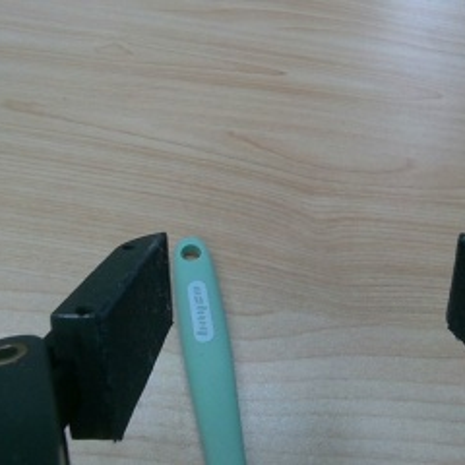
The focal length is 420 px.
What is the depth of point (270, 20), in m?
0.28
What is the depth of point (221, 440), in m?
0.14
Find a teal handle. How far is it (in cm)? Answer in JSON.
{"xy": [202, 316], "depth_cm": 15.5}
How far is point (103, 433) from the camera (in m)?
0.07
